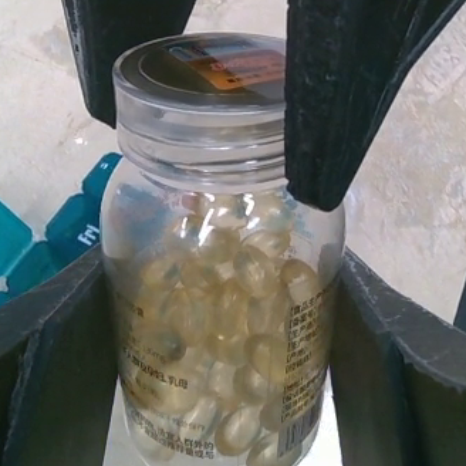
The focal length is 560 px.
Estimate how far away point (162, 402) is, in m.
0.110
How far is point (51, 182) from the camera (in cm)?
29.7
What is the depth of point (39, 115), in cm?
31.8
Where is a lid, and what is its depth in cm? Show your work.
Position in the image: (199, 98)
Edge pixels: (117, 109), (283, 109)
Span in the image = 283 - 117 = 166 px
Physical span: about 2.7 cm
Distance from the camera = focal length * physical span / span in the image = 560 * 2.7 / 166 = 9.1 cm
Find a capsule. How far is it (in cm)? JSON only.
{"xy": [237, 432], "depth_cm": 11.1}
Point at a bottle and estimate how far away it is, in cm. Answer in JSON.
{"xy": [222, 266], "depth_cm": 9.4}
